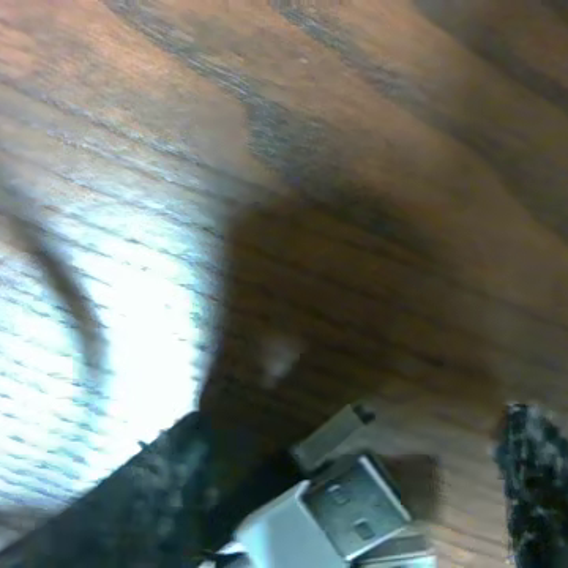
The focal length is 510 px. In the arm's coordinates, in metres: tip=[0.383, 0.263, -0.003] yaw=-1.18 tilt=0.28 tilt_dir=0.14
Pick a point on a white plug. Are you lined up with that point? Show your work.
White plug: pixel (338, 508)
Spot straight below the gripper: (343, 457)
Offset right in the picture ≈ -0.001 m
Offset up in the picture ≈ -0.010 m
Picture right, in the arm's axes = (cos(yaw), sin(yaw)) = (cos(-1.18), sin(-1.18)) = (0.381, -0.925)
Picture up, in the arm's axes = (-sin(yaw), cos(yaw)) = (0.925, 0.381)
Move = offset right * picture right + offset up * picture up = -0.001 * (0.381, -0.925) + (-0.010) * (0.925, 0.381) = (-0.010, -0.003) m
New position = tip + move = (0.383, 0.263) + (-0.010, -0.003) = (0.373, 0.260) m
Length of the move = sqrt((-0.010)^2 + (-0.003)^2) = 0.010 m
Lined up (within 0.02 m)? 0.010 < 0.02, so yes
